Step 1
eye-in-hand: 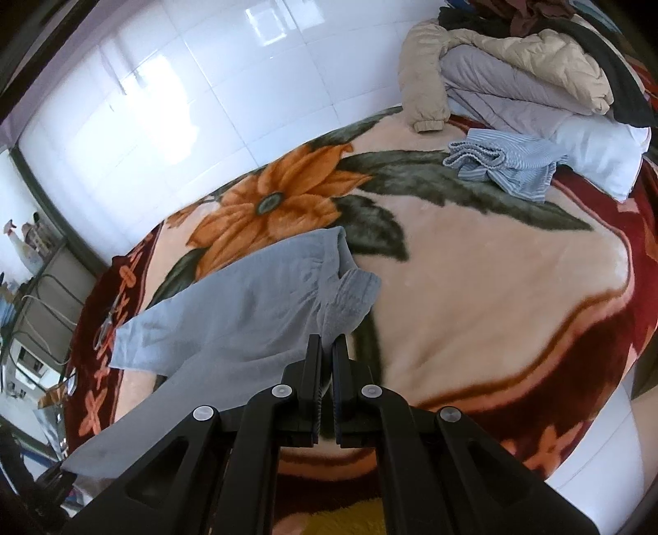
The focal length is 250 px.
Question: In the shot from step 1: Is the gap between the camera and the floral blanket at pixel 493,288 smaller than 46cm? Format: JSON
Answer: {"answer": true}

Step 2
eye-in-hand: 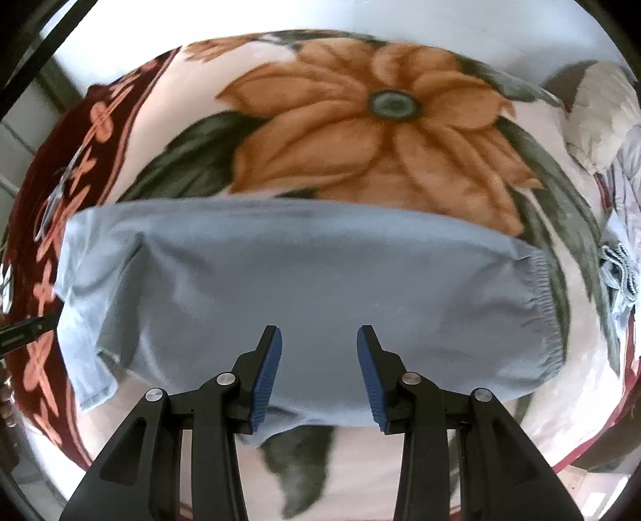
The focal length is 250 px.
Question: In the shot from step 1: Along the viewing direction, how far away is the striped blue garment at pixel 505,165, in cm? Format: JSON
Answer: {"answer_cm": 27.6}

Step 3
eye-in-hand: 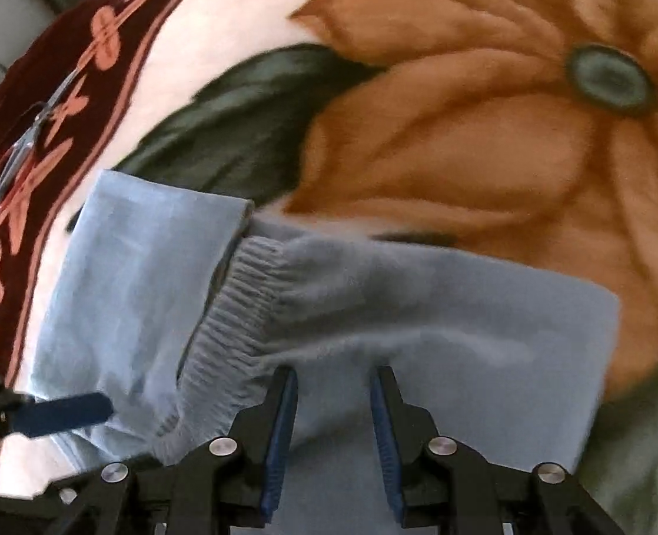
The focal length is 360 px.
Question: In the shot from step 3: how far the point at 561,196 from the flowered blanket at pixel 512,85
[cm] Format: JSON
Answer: {"answer_cm": 9.0}

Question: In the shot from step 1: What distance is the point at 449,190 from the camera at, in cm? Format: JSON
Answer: {"answer_cm": 34.2}

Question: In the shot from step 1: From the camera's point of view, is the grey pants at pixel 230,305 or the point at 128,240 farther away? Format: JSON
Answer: {"answer": "point at 128,240"}

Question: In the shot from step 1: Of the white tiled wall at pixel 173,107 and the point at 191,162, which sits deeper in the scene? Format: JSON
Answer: {"answer": "point at 191,162"}

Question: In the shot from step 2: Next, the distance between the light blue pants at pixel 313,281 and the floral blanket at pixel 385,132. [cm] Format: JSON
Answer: {"answer_cm": 21.4}

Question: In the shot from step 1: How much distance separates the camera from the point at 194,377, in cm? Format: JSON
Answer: {"answer_cm": 28.0}

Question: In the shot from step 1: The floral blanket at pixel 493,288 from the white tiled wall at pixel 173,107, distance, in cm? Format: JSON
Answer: {"answer_cm": 93.9}

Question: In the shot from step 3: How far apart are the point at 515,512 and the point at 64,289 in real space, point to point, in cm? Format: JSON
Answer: {"answer_cm": 25.5}

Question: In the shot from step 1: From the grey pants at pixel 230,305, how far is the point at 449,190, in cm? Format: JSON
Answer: {"answer_cm": 37.5}

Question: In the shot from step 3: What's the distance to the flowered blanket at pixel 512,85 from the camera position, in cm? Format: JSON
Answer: {"answer_cm": 19.8}

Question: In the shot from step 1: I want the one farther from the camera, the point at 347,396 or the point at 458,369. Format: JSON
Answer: {"answer": "point at 458,369"}

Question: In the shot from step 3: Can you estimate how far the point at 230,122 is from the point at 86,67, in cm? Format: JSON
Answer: {"answer_cm": 32.7}

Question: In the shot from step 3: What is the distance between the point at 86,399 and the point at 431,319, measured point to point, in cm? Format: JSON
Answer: {"answer_cm": 16.7}

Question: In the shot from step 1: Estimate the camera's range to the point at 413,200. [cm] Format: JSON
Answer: {"answer_cm": 35.7}

